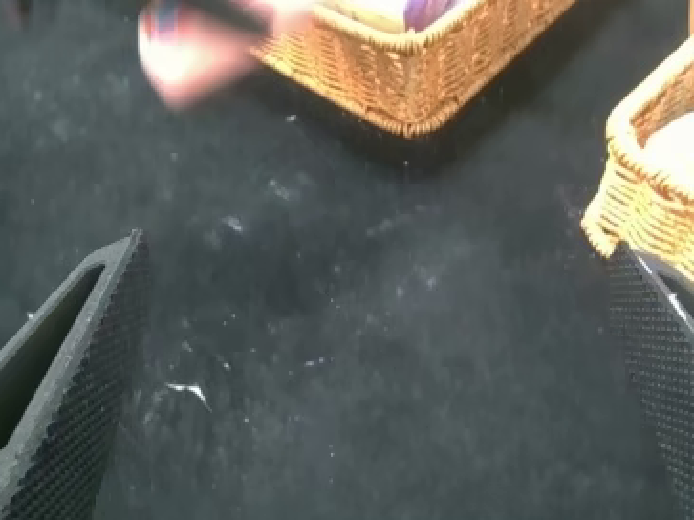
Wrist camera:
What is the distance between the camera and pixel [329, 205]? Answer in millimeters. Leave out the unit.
363
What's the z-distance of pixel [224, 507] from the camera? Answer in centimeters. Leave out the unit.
27.3
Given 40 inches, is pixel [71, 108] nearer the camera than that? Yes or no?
Yes
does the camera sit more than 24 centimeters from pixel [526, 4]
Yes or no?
Yes
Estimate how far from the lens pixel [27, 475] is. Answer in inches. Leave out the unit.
2.8
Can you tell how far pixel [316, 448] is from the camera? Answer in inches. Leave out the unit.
11.1
